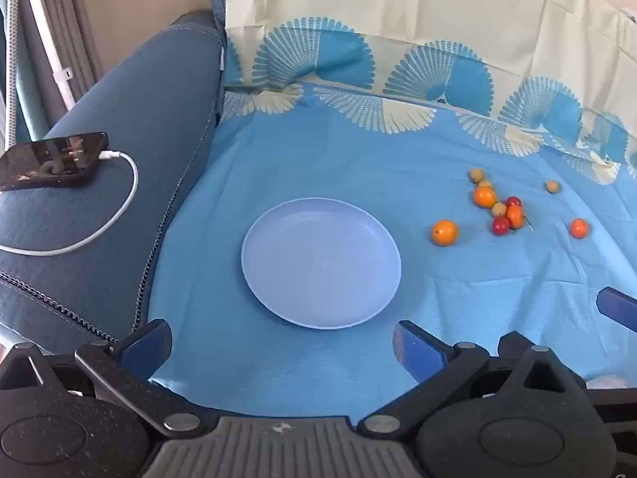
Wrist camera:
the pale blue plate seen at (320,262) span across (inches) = 7.6
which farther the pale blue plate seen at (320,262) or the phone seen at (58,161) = pale blue plate
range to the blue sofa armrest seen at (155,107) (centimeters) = 42.0
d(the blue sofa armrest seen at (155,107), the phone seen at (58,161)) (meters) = 0.171
